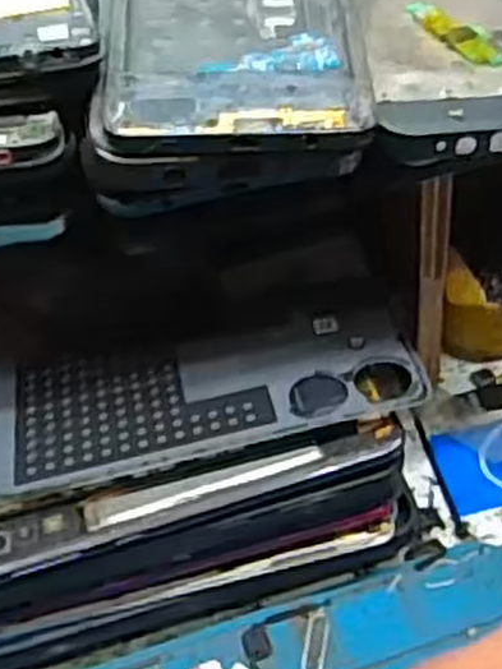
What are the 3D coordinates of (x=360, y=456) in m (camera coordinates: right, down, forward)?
(0.037, 0.041, 0.326)

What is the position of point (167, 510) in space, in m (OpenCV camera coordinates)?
(-0.026, 0.056, 0.319)

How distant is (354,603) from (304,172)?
0.173 m

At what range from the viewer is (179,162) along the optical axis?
0.256 meters

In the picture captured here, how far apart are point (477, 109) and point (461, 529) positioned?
0.178 m

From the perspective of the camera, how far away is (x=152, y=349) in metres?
0.369

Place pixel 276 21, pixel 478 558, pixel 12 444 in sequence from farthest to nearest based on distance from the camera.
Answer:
pixel 478 558 > pixel 12 444 > pixel 276 21

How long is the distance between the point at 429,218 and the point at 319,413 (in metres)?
0.096

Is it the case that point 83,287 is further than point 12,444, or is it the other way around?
point 83,287

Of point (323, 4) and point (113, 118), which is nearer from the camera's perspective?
point (113, 118)

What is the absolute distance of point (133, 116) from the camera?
25.7 cm

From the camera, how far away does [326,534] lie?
1.138ft

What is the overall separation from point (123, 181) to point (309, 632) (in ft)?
0.608

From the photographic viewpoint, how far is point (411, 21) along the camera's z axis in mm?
317

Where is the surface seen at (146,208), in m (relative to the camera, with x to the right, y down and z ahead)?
(-0.029, -0.036, 0.279)

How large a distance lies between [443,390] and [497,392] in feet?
0.080

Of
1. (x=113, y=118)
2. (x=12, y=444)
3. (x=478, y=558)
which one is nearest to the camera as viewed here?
(x=113, y=118)

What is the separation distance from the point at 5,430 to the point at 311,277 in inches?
5.36

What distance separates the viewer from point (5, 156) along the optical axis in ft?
0.840

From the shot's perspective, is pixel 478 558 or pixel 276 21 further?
pixel 478 558

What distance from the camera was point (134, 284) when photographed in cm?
41.2

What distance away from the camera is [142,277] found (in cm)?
41.5

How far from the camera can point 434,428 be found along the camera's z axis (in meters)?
0.424
